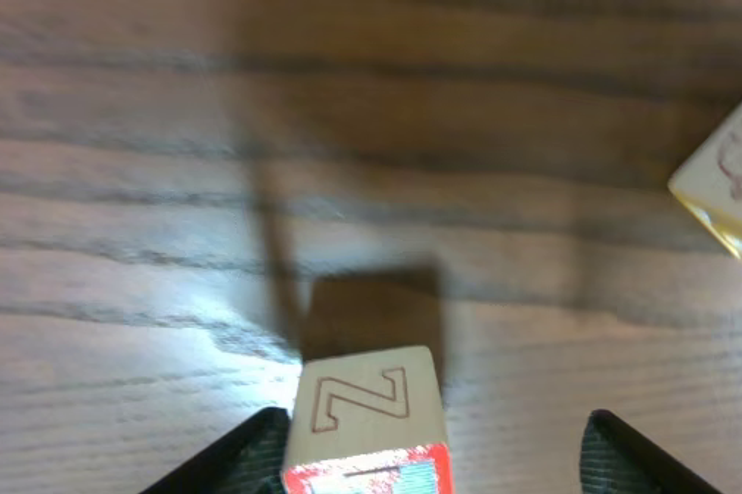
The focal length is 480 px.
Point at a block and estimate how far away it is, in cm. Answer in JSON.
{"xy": [368, 462], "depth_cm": 8.4}
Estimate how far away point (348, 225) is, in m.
0.096
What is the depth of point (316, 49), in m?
0.082
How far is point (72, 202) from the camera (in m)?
0.088
